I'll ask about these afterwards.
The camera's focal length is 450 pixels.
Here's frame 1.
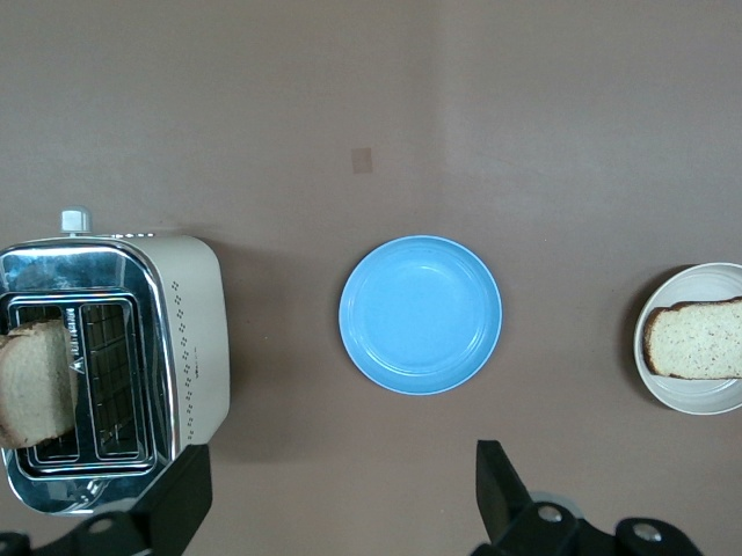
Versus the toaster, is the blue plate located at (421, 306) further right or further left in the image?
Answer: right
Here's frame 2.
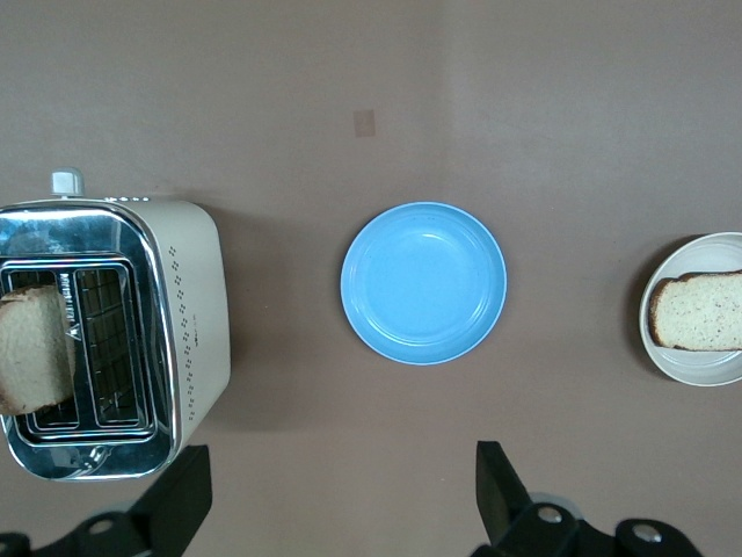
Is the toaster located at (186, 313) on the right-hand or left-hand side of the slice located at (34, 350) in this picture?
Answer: right
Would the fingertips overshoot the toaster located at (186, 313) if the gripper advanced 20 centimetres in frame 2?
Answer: Nope
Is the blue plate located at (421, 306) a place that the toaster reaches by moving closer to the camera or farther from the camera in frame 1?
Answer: farther
